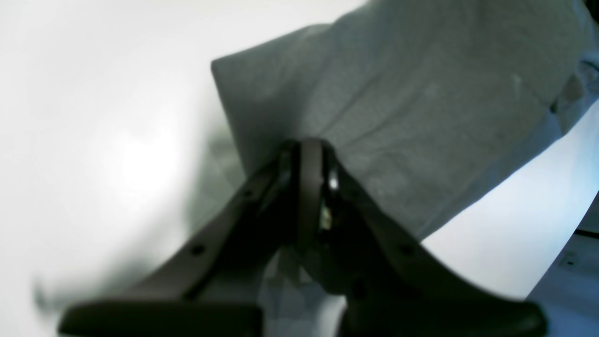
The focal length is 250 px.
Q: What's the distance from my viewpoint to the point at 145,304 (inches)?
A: 1.6
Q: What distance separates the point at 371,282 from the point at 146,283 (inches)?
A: 2.2
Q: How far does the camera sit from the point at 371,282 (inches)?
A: 2.8
